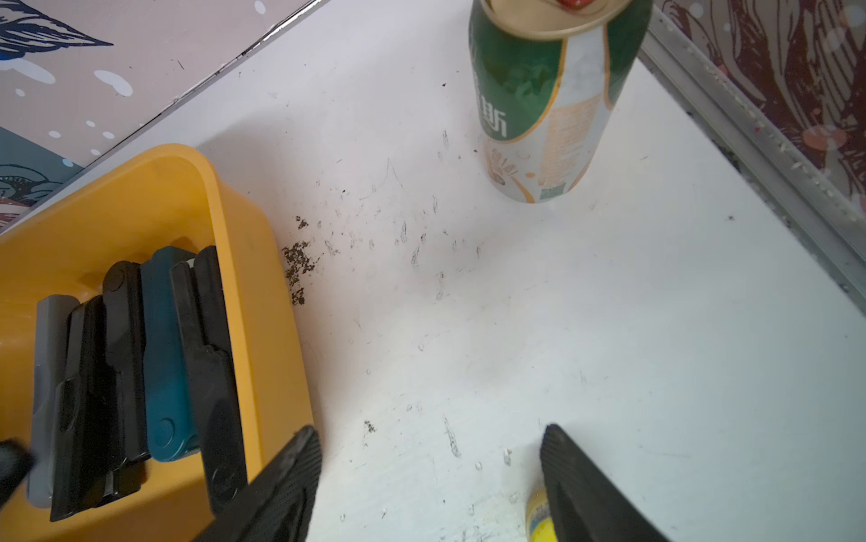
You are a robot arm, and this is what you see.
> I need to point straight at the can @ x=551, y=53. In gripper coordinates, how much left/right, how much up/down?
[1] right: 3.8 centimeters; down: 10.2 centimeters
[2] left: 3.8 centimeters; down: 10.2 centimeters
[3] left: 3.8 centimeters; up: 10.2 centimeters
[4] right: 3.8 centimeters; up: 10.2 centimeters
4
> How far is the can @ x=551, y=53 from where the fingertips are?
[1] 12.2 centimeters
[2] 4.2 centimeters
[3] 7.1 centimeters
1
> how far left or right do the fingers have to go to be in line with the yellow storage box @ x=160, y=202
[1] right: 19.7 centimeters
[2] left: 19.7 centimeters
2
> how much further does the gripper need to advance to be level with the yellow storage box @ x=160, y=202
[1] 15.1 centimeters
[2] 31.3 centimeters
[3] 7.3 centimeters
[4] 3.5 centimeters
1
